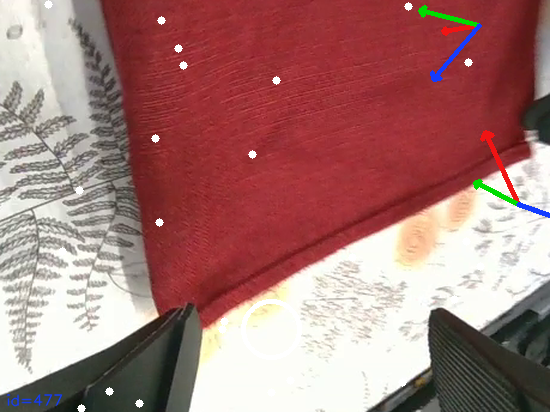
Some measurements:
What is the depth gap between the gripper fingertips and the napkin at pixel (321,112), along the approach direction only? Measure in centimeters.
About 9.5 centimetres

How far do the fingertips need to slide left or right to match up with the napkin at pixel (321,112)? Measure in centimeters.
Right: 0.4 centimetres

